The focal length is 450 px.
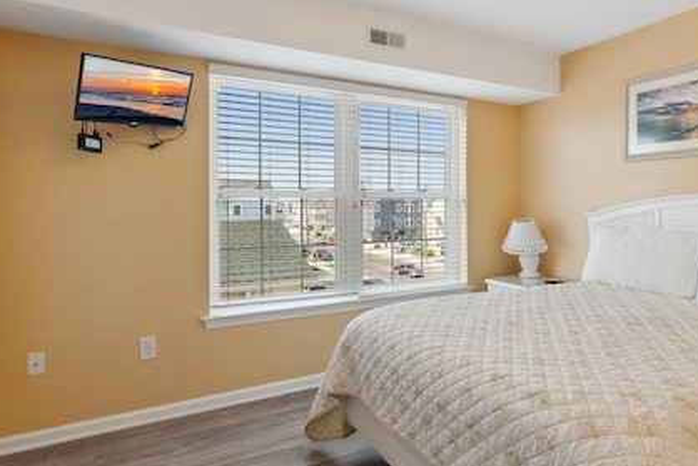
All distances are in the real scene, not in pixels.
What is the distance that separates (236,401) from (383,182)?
5.92 ft

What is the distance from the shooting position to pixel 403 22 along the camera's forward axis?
2.81 meters

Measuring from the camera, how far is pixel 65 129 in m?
2.45

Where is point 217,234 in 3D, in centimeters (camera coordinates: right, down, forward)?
(-83, 0, 291)

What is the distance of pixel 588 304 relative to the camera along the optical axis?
2.26m

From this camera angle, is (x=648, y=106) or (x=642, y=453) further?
(x=648, y=106)

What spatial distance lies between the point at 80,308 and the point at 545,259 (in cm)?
336

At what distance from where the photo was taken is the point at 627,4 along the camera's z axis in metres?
2.52

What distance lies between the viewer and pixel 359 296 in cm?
332

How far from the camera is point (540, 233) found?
11.9ft

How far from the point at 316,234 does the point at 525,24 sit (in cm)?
205

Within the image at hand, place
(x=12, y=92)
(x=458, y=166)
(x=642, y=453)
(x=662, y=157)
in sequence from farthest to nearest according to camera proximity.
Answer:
(x=458, y=166) → (x=662, y=157) → (x=12, y=92) → (x=642, y=453)

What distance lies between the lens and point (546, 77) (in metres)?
3.39

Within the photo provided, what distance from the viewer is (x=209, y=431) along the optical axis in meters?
2.62

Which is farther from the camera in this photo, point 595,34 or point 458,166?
point 458,166

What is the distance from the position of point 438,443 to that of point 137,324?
192 cm

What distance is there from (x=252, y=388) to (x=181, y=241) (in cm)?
105

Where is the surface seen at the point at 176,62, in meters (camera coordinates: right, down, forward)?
(-1.04, -1.04, 2.69)

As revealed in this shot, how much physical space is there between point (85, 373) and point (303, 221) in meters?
1.51

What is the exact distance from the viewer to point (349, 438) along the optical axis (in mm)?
2494

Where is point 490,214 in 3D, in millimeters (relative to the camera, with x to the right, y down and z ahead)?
(1239, -174, 3827)

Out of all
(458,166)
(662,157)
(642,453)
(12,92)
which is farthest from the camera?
(458,166)

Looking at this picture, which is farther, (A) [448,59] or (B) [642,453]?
(A) [448,59]
